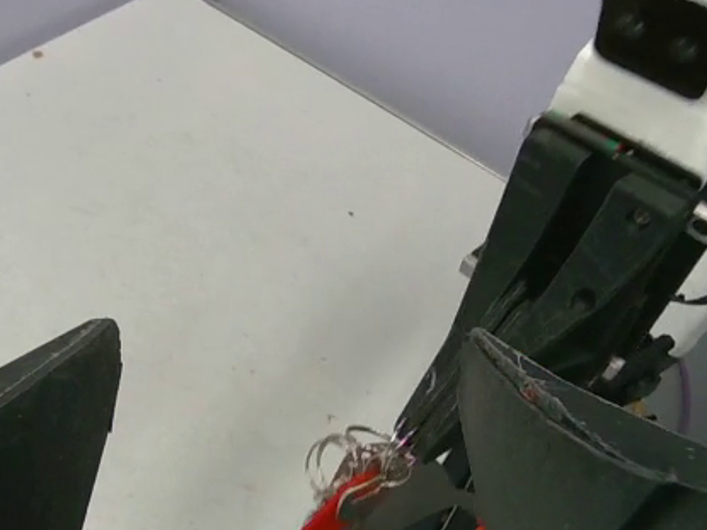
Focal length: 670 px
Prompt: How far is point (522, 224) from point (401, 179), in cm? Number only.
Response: 60.9

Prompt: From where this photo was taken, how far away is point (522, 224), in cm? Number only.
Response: 23.8

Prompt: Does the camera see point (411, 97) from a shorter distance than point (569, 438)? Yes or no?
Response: No

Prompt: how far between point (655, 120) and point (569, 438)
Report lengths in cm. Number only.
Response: 17.3

